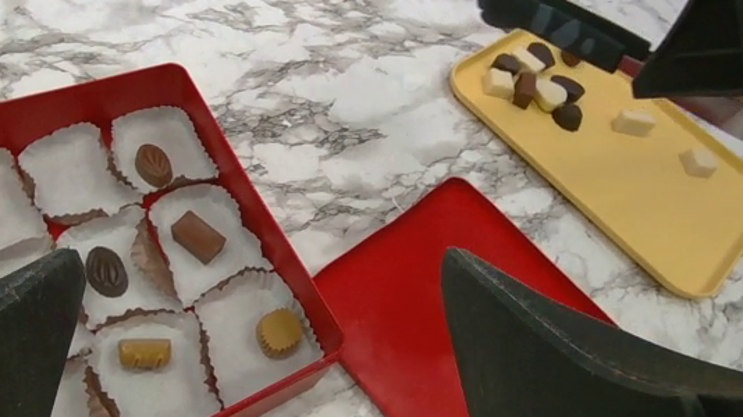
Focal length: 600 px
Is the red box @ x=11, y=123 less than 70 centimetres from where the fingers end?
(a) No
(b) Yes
b

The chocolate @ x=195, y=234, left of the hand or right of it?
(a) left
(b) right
a

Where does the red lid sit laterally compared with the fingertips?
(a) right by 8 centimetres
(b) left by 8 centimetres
a

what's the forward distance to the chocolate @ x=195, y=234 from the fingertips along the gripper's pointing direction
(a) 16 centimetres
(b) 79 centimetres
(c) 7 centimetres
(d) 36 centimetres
a

